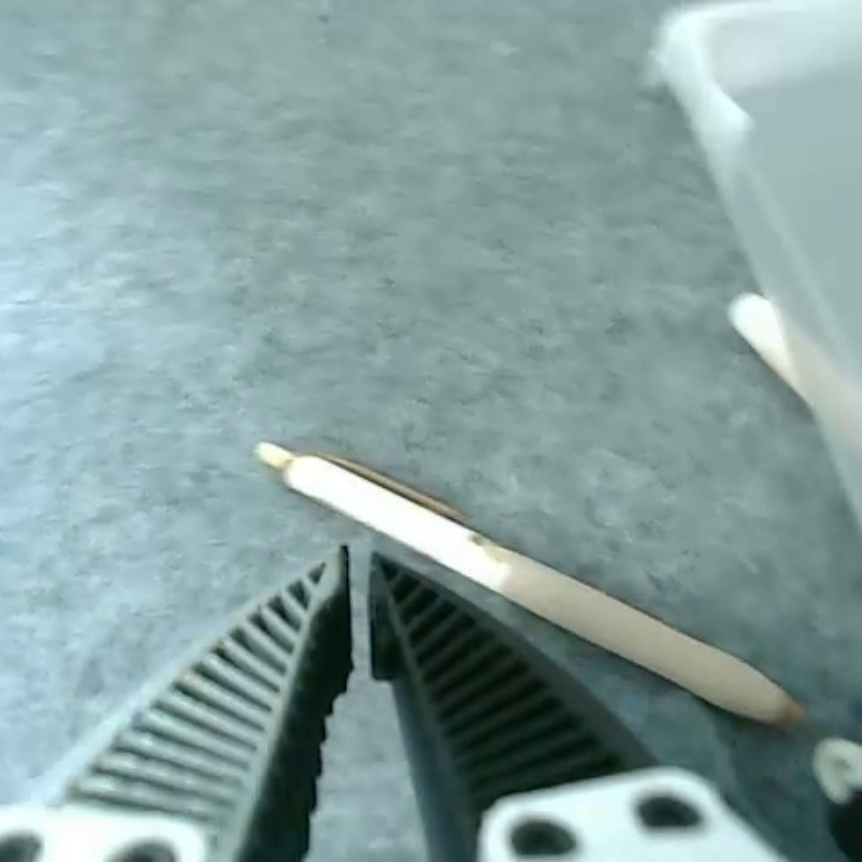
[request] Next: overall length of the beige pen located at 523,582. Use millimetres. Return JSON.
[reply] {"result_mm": 136}
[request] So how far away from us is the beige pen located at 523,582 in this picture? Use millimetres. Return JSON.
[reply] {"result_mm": 172}
